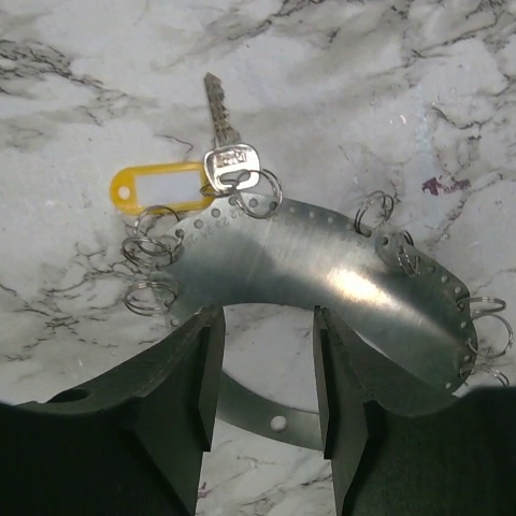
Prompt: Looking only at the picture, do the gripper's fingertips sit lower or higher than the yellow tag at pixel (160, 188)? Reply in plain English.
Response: In the picture, the gripper's fingertips appear lower than the yellow tag at pixel (160, 188).

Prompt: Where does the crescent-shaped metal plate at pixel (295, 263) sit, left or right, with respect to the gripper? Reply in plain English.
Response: To center on the crescent-shaped metal plate at pixel (295, 263), the arm must translate right.

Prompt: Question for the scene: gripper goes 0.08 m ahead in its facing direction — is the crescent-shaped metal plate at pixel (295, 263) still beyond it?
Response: no

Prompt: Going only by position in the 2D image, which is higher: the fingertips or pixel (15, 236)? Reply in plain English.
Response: In the 2D image, pixel (15, 236) appears higher than the fingertips.

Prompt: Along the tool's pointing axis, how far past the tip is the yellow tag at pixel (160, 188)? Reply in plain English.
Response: In the pointing direction, the distance still to close between the jaws and the yellow tag at pixel (160, 188) is 71 mm.

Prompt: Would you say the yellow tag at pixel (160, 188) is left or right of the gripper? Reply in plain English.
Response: Relative to the end effector, the yellow tag at pixel (160, 188) falls on the left.

